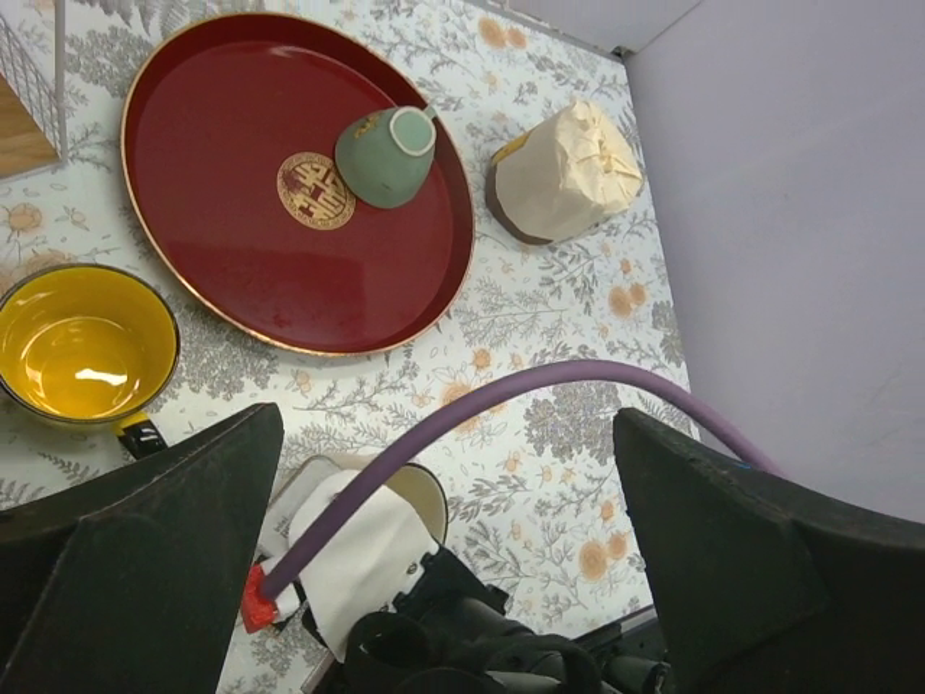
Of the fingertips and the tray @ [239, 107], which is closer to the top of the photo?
the tray @ [239, 107]
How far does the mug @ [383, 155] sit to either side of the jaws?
left by 58 mm
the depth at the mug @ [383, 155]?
476 mm
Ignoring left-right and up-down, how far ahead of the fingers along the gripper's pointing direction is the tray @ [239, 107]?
369 mm
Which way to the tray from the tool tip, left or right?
left
